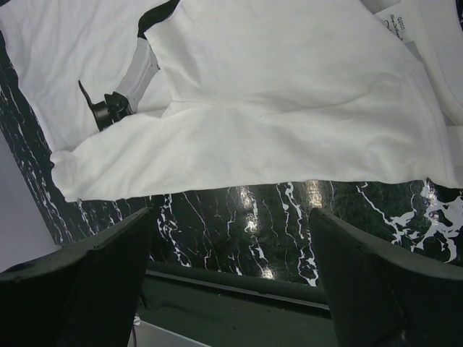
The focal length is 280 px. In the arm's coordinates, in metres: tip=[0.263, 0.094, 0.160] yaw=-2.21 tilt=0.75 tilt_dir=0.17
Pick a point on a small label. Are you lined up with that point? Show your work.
Small label: pixel (393, 17)
Where the gripper would land, going straight down: (320, 149)
Gap right in the picture ≈ 0.044 m
Gap up in the picture ≈ 0.104 m
Picture right, in the arm's axes = (cos(yaw), sin(yaw)) = (cos(-2.21), sin(-2.21)) = (-0.597, -0.803)
Picture up, in the arm's axes = (-sin(yaw), cos(yaw)) = (0.803, -0.597)
Move = gap right · picture right + gap up · picture up = 0.044 · (-0.597, -0.803) + 0.104 · (0.803, -0.597) = (0.057, -0.097) m
Goal = tip + move = (0.263, 0.094) + (0.057, -0.097) = (0.320, -0.003) m
Length of the move = √(0.057² + (-0.097)²) = 0.113 m
Lined up (within 0.02 m)? 0.113 ≥ 0.02, so no
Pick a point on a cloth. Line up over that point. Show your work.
Cloth: pixel (298, 90)
Where the gripper would land, going straight down: (320, 149)
Gap right in the picture ≈ -0.025 m
Gap up in the picture ≈ 0.052 m
Picture right, in the arm's axes = (cos(yaw), sin(yaw)) = (cos(-2.21), sin(-2.21)) = (-0.597, -0.803)
Picture up, in the arm's axes = (-sin(yaw), cos(yaw)) = (0.803, -0.597)
Move = gap right · picture right + gap up · picture up = -0.025 · (-0.597, -0.803) + 0.052 · (0.803, -0.597) = (0.057, -0.011) m
Goal = tip + move = (0.263, 0.094) + (0.057, -0.011) = (0.320, 0.083) m
Length of the move = √(0.057² + (-0.011)²) = 0.058 m
Lined up before the move (within 0.02 m)? 0.058 ≥ 0.02, so no
